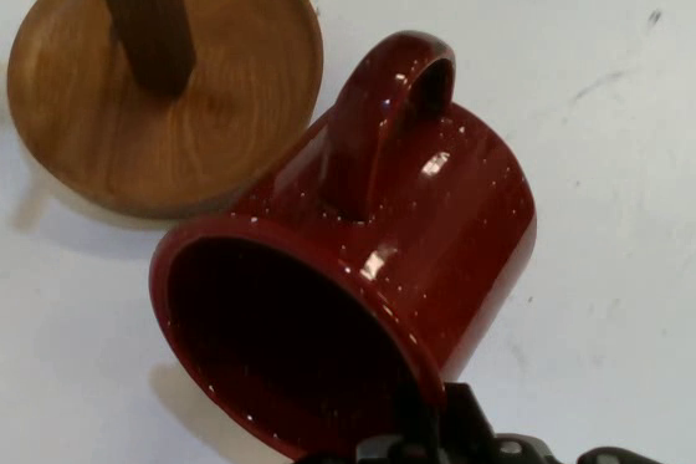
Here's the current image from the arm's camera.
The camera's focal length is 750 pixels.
A ruler laid along the red mug would read about 0.11 meters.
To fit around the red mug, the fingers should spread 0.07 meters.
